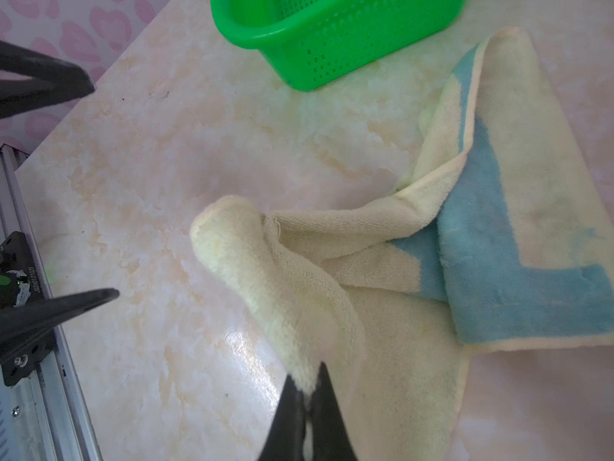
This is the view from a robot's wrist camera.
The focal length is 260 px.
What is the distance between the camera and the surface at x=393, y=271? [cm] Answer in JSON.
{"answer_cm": 20.3}
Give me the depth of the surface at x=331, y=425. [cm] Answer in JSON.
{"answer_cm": 6.6}
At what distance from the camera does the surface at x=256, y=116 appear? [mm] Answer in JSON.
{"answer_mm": 309}
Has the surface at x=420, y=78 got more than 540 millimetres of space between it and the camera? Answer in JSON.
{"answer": false}
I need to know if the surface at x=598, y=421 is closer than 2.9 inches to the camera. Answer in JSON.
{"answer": false}
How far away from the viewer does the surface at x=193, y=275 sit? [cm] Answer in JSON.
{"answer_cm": 27.6}
